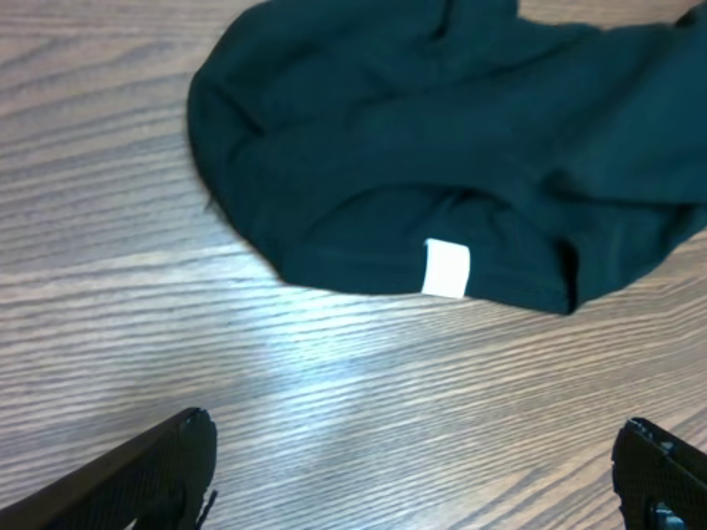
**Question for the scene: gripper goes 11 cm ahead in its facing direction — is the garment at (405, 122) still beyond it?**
yes

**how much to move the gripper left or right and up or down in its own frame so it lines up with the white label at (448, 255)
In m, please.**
right: 0.019 m, down: 0.051 m

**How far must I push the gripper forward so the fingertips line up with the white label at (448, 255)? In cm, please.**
19.5 cm

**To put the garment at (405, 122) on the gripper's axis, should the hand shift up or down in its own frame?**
up

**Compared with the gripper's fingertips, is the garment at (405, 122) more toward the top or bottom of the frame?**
top

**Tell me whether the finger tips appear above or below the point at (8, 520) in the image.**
above

